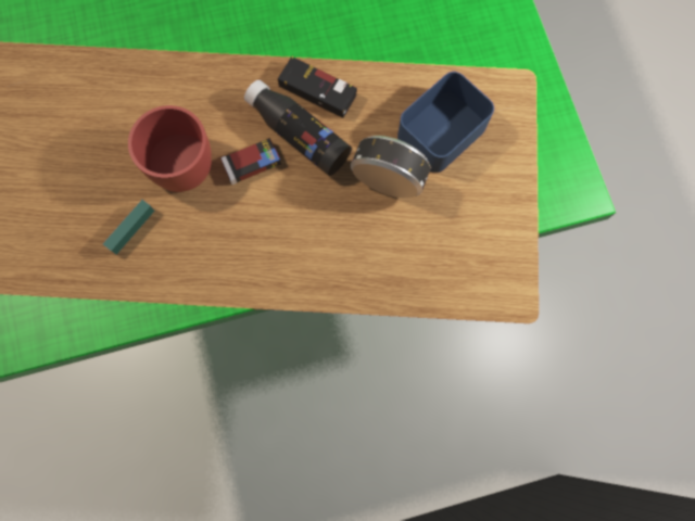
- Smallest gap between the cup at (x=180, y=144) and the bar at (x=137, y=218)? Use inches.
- 1 in.
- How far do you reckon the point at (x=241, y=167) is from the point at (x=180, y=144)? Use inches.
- 3 in.
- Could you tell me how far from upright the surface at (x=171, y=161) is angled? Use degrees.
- 90 deg.
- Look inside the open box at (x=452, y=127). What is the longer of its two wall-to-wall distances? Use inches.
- 4 in.
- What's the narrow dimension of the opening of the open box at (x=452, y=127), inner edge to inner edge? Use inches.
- 3 in.
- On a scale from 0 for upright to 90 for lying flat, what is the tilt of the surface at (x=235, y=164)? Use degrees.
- 90 deg.
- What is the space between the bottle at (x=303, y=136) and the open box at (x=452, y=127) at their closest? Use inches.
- 2 in.
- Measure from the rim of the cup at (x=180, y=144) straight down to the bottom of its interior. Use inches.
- 2 in.
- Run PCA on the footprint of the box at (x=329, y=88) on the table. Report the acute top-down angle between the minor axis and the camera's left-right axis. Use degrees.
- 63 deg.
